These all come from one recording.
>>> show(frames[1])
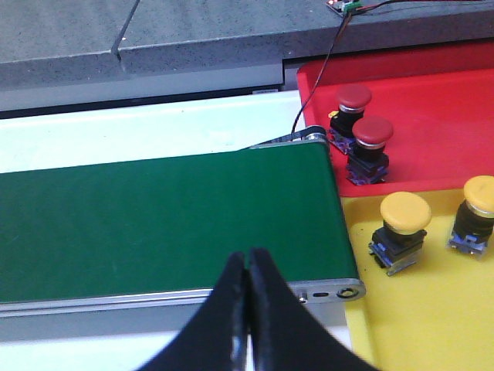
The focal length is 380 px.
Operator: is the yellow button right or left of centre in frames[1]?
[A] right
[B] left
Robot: A
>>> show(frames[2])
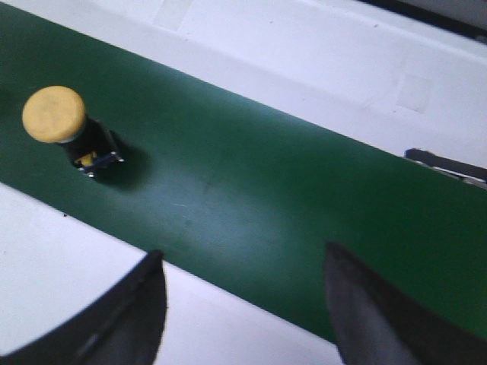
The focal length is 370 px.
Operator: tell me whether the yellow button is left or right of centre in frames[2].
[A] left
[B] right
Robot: A
